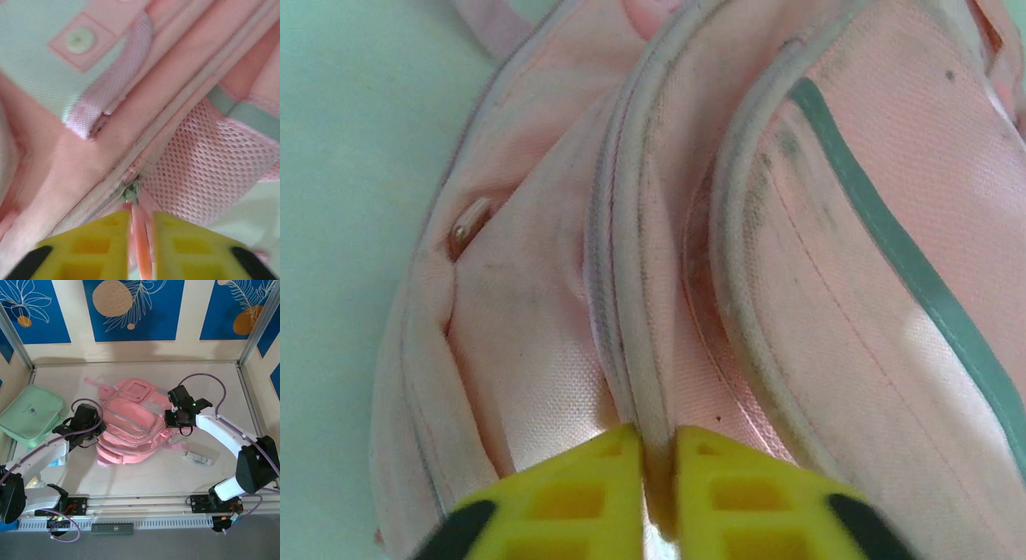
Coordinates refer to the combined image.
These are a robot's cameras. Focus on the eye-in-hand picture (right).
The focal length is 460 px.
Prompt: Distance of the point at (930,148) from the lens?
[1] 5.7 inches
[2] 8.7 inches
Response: [1]

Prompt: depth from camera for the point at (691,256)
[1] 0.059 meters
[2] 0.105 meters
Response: [2]

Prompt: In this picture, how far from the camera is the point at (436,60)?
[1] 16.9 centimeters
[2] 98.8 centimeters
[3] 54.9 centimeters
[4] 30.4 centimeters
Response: [1]

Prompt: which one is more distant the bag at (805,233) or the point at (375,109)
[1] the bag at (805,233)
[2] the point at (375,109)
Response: [2]

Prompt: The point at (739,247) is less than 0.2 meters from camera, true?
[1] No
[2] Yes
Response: [2]

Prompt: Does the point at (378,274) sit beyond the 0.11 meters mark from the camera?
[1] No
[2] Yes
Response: [2]

